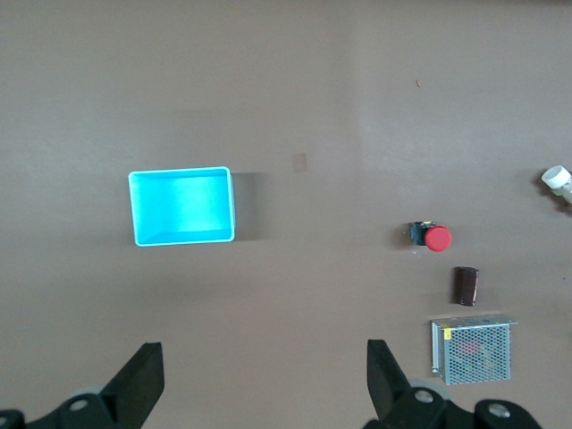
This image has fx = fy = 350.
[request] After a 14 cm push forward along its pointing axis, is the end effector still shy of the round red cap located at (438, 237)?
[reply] Yes.
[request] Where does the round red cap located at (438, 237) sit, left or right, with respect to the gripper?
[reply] right
